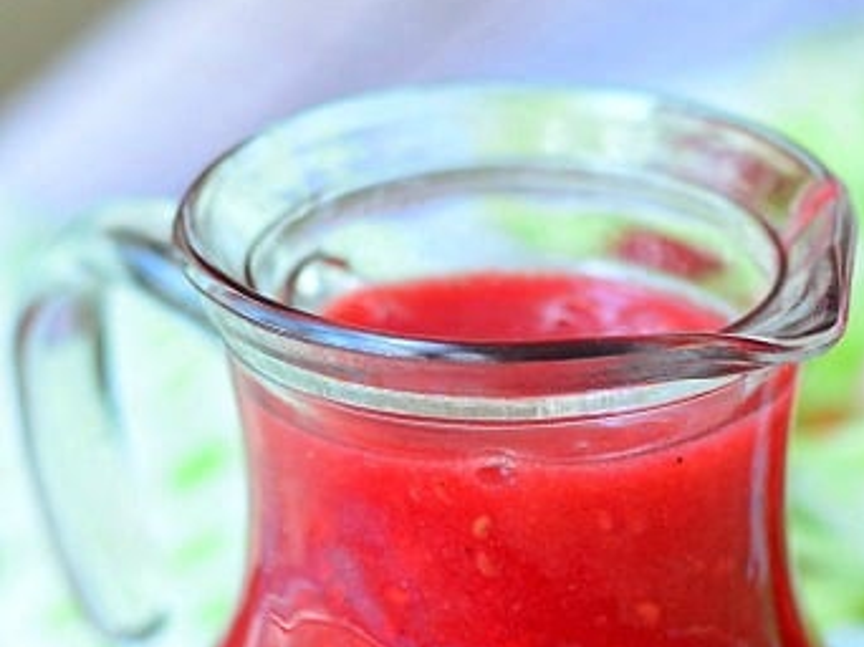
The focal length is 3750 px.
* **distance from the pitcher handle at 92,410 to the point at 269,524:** 4 centimetres
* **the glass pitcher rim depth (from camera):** 34 centimetres
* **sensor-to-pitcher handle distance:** 35 centimetres
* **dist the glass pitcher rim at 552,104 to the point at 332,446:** 5 centimetres
